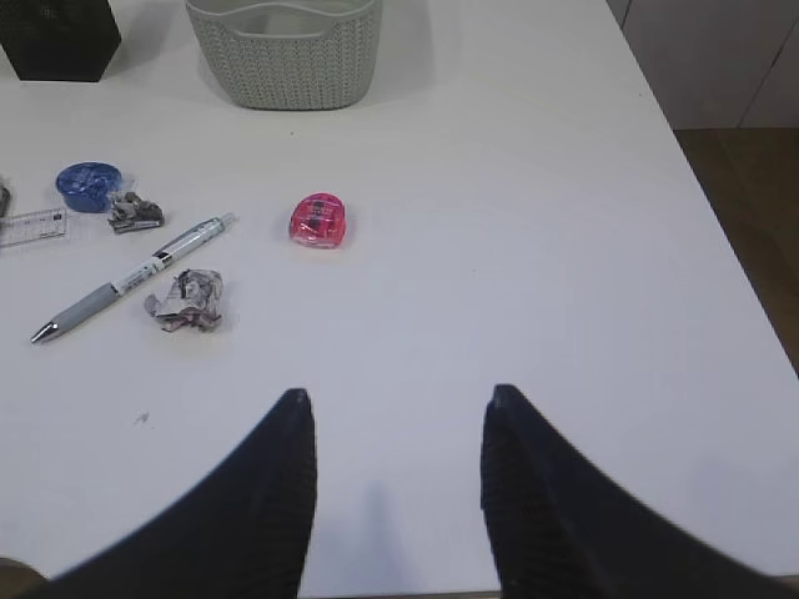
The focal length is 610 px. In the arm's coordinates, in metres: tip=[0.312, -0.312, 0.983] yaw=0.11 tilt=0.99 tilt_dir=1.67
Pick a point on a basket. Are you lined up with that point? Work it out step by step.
Basket: pixel (295, 55)
Going straight down, the gripper lands at: (383, 564)
Gap right in the image ≈ -0.064 m
Gap up in the image ≈ 0.355 m
Image right, in the arm's axes = (cos(yaw), sin(yaw)) = (cos(0.11), sin(0.11)) = (0.994, 0.110)
Image up, in the arm's axes = (-sin(yaw), cos(yaw)) = (-0.110, 0.994)
Move = gap right × image right + gap up × image up = -0.064 × (0.994, 0.110) + 0.355 × (-0.110, 0.994) = (-0.103, 0.346) m
Target = tip + move = (0.312, -0.312) + (-0.103, 0.346) = (0.209, 0.034) m
Length of the move = √((-0.103)² + 0.346²) = 0.361 m
Lined up (within 0.02 m)? 0.361 ≥ 0.02, so no
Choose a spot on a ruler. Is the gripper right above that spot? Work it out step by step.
Ruler: pixel (43, 225)
Going straight down, the gripper lands at: (383, 564)
Gap right in the image ≈ -0.234 m
Gap up in the image ≈ 0.223 m
Image right, in the arm's axes = (cos(yaw), sin(yaw)) = (cos(0.11), sin(0.11)) = (0.994, 0.110)
Image up, in the arm's axes = (-sin(yaw), cos(yaw)) = (-0.110, 0.994)
Move = gap right × image right + gap up × image up = -0.234 × (0.994, 0.110) + 0.223 × (-0.110, 0.994) = (-0.257, 0.196) m
Target = tip + move = (0.312, -0.312) + (-0.257, 0.196) = (0.055, -0.116) m
Length of the move = √((-0.257)² + 0.196²) = 0.323 m
Lined up (within 0.02 m)? 0.323 ≥ 0.02, so no
